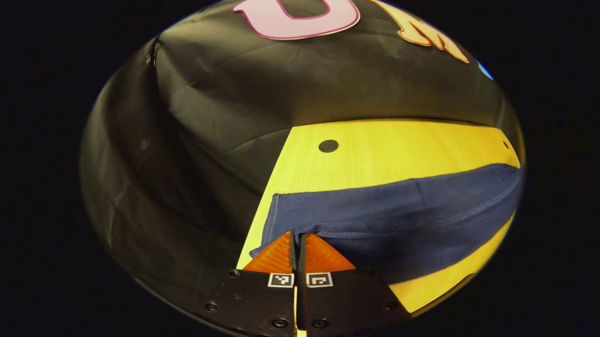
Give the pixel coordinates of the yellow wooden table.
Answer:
[398,144]

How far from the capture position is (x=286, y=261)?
0.088 metres

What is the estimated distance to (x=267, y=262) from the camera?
0.086 meters

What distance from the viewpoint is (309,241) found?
0.115 meters

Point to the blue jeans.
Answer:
[398, 219]
